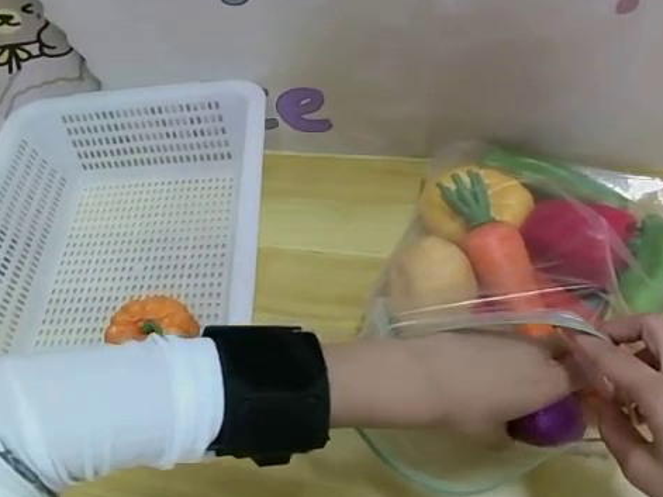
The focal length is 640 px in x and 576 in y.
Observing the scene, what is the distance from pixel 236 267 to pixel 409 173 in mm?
250

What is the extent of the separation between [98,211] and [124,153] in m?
0.073

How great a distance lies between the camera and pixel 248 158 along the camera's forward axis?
54.2cm

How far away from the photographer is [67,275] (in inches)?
23.74

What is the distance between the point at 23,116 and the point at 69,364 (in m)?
0.434

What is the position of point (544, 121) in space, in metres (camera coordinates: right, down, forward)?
(0.180, -0.121, 0.577)

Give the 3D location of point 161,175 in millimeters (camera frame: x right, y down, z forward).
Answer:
(-181, -86, 666)

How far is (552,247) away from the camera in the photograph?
470 millimetres

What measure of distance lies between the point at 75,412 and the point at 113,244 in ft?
1.237

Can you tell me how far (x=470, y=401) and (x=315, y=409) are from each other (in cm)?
8.9

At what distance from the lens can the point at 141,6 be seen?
1.713 feet

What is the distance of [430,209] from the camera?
1.863 feet

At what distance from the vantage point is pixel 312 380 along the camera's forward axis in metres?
0.307

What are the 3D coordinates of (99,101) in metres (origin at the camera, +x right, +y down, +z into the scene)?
(-0.238, -0.167, 0.628)

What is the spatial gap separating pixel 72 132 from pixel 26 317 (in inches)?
8.72

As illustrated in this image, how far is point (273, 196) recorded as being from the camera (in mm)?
661

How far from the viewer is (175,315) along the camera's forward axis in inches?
20.01

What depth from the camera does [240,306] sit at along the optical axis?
1.513ft
